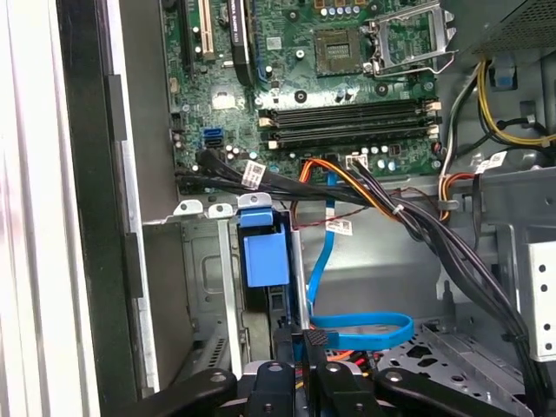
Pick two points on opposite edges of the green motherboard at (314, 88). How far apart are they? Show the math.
Real span ≈ 24.6 cm
Endpoints: (168, 88), (434, 88)
Span in the image = 434 - 168 = 266 px
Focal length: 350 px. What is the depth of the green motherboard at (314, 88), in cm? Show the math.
Depth = focal length · real span / span in the image = 350 · 24.6 / 266 = 32.4 cm
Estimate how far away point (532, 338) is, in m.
0.178
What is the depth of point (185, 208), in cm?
17.7
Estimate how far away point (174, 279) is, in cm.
29.1
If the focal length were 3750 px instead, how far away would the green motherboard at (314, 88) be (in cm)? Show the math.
Depth = focal length · real span / span in the image = 3750 · 24.6 / 266 = 346.8 cm
